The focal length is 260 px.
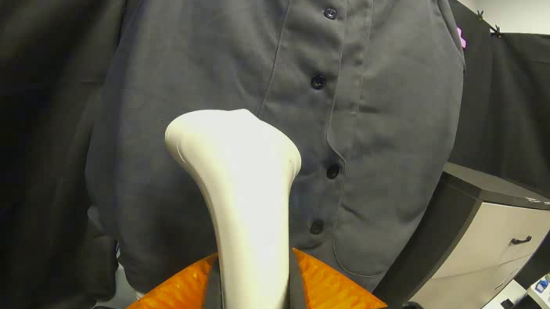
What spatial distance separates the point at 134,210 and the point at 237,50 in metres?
0.24

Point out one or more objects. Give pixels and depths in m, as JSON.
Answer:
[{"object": "garment steamer", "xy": [244, 225], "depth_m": 0.115}, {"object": "shirt", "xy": [235, 53], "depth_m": 0.257}]

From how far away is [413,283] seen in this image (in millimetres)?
319

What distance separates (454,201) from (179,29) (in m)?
0.43

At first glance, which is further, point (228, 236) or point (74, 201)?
point (74, 201)

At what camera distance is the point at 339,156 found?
11.57 inches

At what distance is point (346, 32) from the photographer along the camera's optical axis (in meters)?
0.27

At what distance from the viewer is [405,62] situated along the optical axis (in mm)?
295

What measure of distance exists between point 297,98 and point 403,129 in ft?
0.49

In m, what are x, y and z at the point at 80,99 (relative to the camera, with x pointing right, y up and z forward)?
(-0.687, 0.222, 0.698)

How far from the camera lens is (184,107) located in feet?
0.83

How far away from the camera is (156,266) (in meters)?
0.29

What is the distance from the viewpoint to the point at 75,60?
61.9 cm

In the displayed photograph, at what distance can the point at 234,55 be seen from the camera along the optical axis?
25.8 cm

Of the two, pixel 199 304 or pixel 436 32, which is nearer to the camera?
pixel 199 304

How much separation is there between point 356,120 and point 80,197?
1.02m

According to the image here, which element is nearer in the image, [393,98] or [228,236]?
[228,236]

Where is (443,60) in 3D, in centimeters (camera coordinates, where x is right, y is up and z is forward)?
(26.1, 16.1, 30.5)
